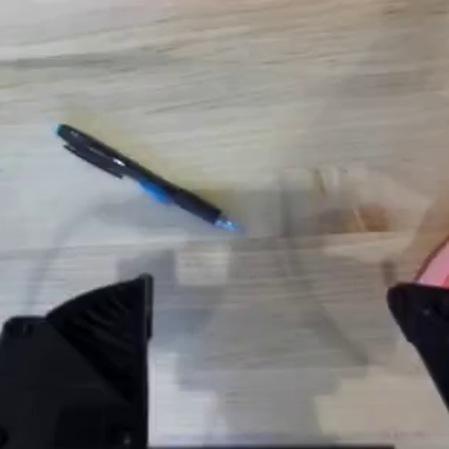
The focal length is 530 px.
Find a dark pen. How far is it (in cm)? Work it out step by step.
Location: (84, 145)
Edge pixels: (57, 131), (237, 231)
Span in pixels = sqrt((237 - 57)^2 + (231 - 131)^2) = 206 px
Actual span ≈ 14.5 cm
Depth = focal length * actual span / span in pixels = 530 * 14.5 / 206 = 37.3 cm
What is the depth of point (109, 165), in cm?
37.0
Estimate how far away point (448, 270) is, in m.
0.326
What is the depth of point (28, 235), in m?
0.380
